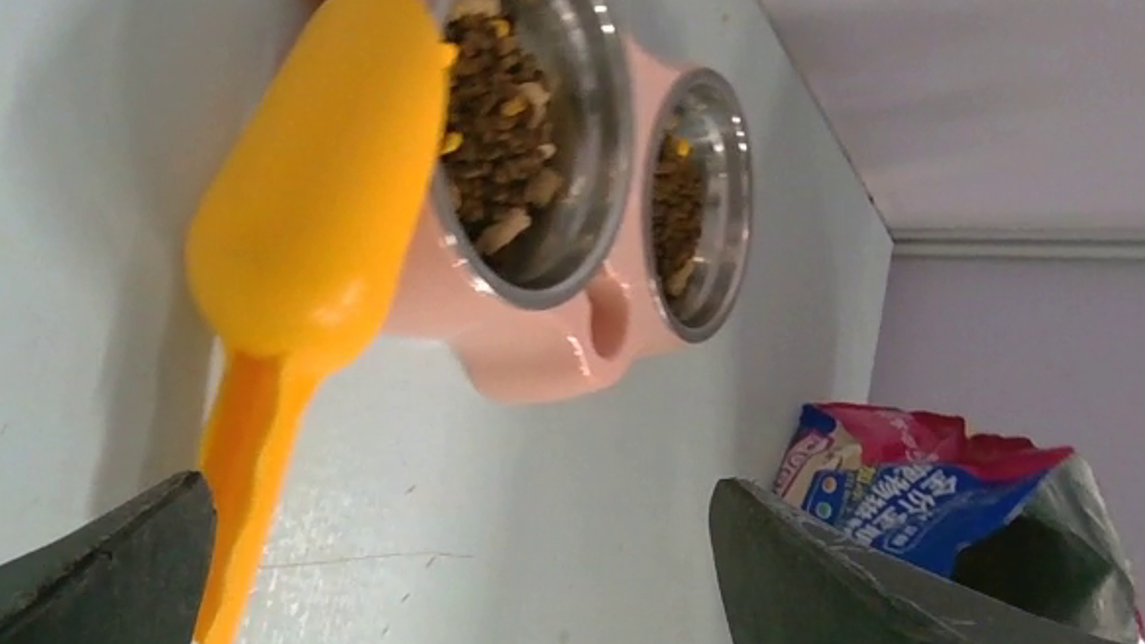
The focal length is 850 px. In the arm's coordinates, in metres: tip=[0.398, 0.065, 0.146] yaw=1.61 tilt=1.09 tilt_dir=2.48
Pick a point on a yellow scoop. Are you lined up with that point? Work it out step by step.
Yellow scoop: pixel (297, 242)
Spot straight below the gripper: (80, 412)
Offset right in the image ≈ 0.037 m
Offset up in the image ≈ 0.046 m
Image right, in the arm's axes = (cos(yaw), sin(yaw)) = (cos(1.61), sin(1.61)) = (-0.039, 0.999)
Image up, in the arm's axes = (-sin(yaw), cos(yaw)) = (-0.999, -0.039)
Move = offset right × image right + offset up × image up = 0.037 × (-0.039, 0.999) + 0.046 × (-0.999, -0.039) = (-0.047, 0.035) m
Target = tip + move = (0.398, 0.065) + (-0.047, 0.035) = (0.351, 0.100) m
Distance to move = √((-0.047)² + 0.035²) = 0.059 m
Lined up (within 0.02 m)? 0.059 ≥ 0.02, so no
